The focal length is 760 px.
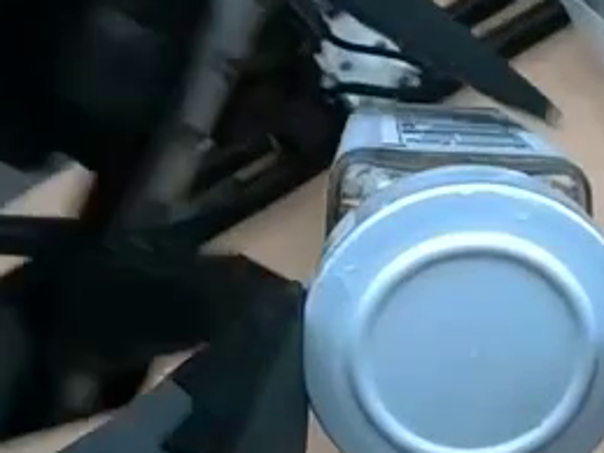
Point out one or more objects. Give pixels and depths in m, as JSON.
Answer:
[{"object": "white-lidded spice jar", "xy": [455, 323], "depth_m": 0.094}]

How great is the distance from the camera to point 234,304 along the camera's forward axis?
17.3cm

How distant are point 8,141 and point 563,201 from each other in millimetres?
129

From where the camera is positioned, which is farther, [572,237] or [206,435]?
[572,237]

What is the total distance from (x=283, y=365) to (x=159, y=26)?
4.36 inches

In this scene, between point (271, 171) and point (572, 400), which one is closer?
point (572, 400)

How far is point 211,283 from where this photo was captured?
17.6 cm

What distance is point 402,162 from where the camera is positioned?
118mm

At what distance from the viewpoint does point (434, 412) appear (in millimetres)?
96

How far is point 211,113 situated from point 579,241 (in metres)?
0.111

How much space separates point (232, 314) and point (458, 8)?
435 mm

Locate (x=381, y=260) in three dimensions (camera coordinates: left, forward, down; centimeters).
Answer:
(-1.0, 9.3, 0.4)

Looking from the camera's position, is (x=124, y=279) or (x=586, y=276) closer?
(x=586, y=276)

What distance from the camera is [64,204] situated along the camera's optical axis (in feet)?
2.091

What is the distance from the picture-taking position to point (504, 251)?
9.1 centimetres

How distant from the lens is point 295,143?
21.16 inches

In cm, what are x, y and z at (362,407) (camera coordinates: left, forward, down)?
(-0.8, 9.6, 2.3)

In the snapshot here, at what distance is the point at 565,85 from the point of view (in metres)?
0.478
